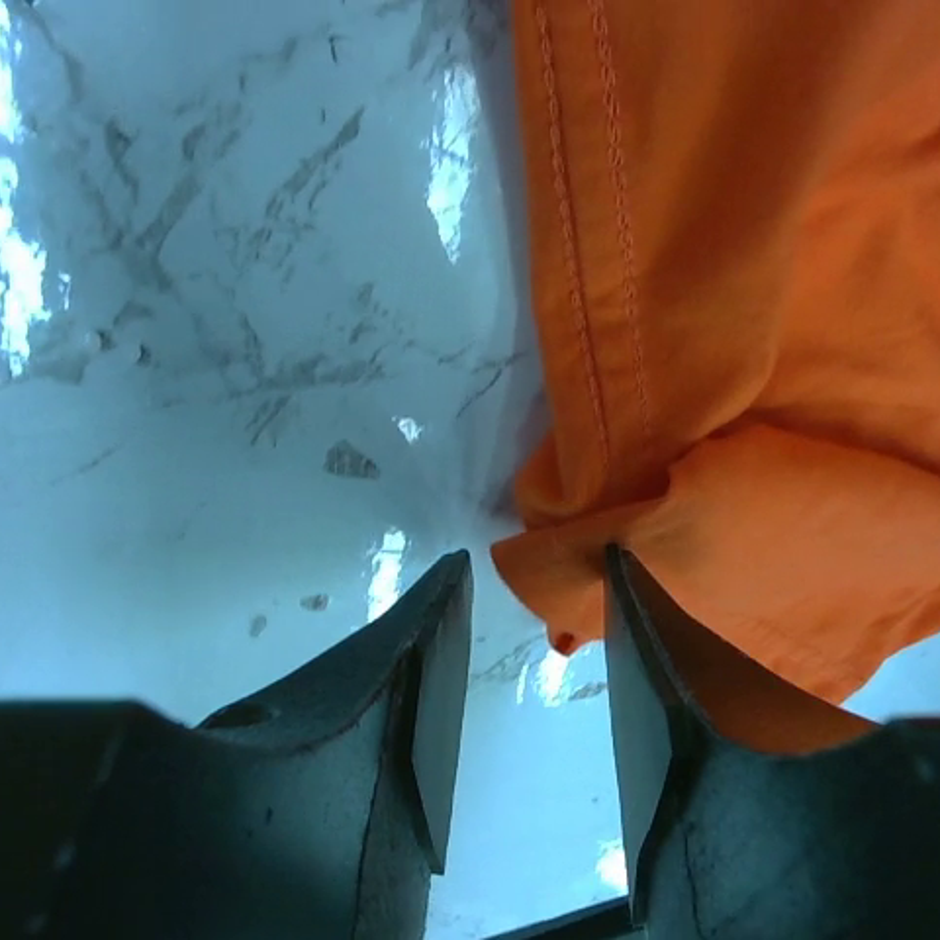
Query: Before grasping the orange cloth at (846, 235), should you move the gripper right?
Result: yes
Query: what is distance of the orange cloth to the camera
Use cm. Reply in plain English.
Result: Looking through the camera, the orange cloth is about 13.6 cm away.
